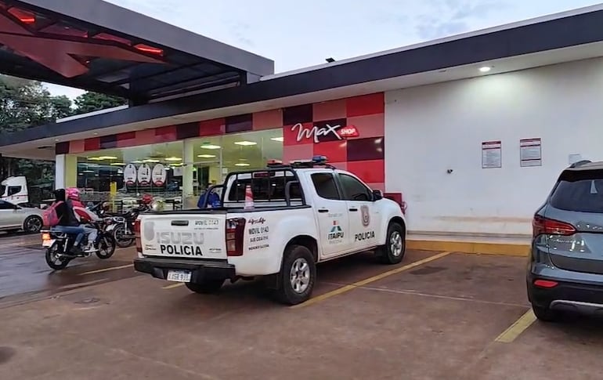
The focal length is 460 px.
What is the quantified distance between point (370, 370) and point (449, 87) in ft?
26.5

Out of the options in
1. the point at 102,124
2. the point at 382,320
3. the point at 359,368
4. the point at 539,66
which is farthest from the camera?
the point at 102,124

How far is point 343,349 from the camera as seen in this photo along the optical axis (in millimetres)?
4312

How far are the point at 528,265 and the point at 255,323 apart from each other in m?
2.92

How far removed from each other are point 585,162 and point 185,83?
46.2 ft

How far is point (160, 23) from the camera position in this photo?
10.7 meters

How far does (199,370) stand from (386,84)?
26.9 feet

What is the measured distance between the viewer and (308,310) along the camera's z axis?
18.5 ft

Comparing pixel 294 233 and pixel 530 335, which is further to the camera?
pixel 294 233

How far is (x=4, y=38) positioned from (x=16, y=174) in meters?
25.8

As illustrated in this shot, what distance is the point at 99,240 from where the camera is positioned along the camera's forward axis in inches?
398

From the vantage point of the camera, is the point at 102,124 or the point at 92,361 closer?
the point at 92,361

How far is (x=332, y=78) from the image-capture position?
10727mm

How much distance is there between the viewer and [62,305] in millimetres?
6242

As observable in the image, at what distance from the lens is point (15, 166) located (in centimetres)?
3272

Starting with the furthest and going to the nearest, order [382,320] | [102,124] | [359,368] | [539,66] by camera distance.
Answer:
[102,124], [539,66], [382,320], [359,368]

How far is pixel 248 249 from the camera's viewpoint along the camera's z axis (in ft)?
17.3

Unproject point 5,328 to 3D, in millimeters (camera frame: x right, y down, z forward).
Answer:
(-3365, 1578, 5246)

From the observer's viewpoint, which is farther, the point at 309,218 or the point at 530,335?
the point at 309,218

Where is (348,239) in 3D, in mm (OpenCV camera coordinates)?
(724, 766, 7160)

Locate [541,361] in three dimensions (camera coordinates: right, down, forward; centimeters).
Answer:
(202, 145, 389)

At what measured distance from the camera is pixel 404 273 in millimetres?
7895

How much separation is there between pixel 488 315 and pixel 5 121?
3781cm
